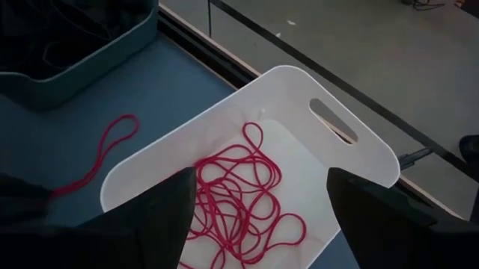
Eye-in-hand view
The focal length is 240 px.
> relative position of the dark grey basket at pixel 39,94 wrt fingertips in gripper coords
20.8 cm to the left, then 1.1 cm up, then 13.8 cm forward
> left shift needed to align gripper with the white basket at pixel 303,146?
no
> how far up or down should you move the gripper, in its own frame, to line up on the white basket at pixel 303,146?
5.2 cm down
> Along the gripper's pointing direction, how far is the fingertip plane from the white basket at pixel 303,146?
15.8 cm
